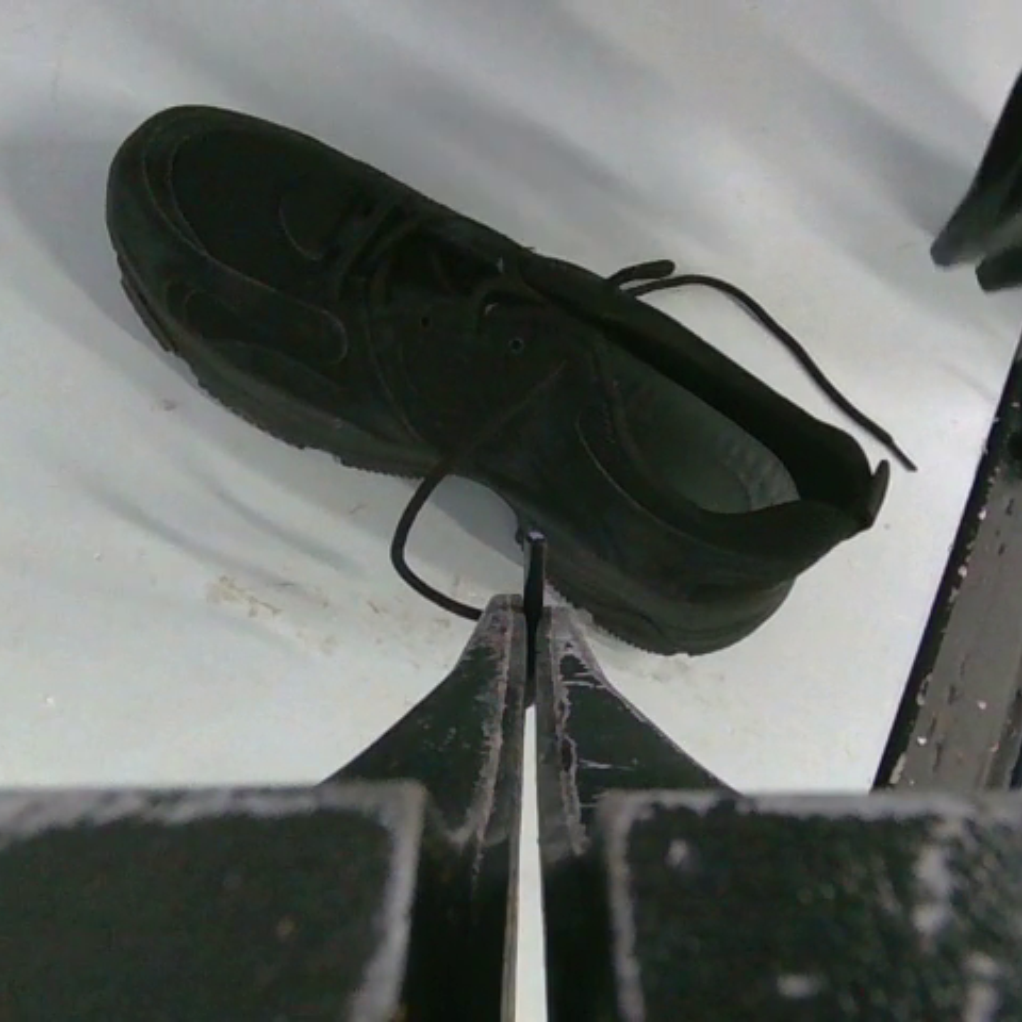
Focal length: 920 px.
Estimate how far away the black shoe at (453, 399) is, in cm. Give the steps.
Actual size ≈ 25.3 cm
Edge pixels: (125, 284), (848, 538)
Apparent size = √((848 − 125)² + (538 − 284)²) = 766 px
Depth = focal length × actual size ÷ apparent size = 920 × 25.3 ÷ 766 = 30.4 cm
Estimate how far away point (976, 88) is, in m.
0.52
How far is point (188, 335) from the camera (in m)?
0.31
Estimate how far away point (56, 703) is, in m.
0.30
